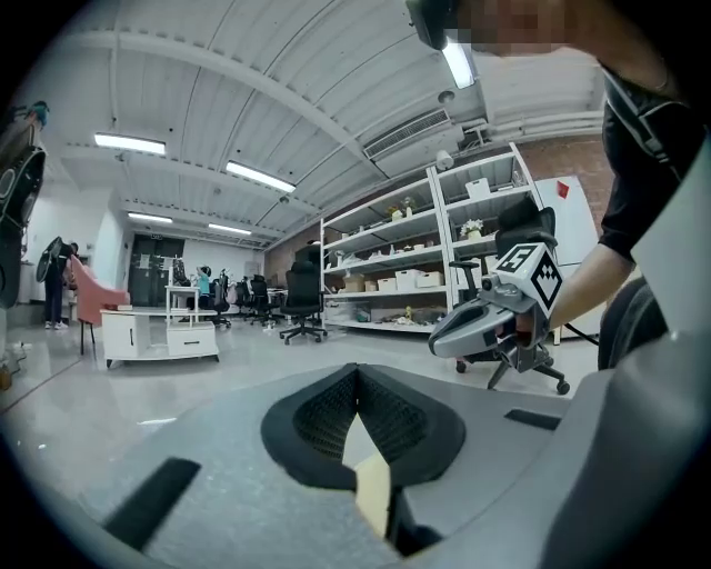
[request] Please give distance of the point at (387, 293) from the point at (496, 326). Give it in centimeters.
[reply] 188.8cm.
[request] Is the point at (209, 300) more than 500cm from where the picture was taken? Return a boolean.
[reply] False
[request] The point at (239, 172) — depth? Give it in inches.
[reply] 81.5in.
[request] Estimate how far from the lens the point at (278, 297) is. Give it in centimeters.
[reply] 416.7cm.
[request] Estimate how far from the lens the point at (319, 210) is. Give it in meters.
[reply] 4.148m.
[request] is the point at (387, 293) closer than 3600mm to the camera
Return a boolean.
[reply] True
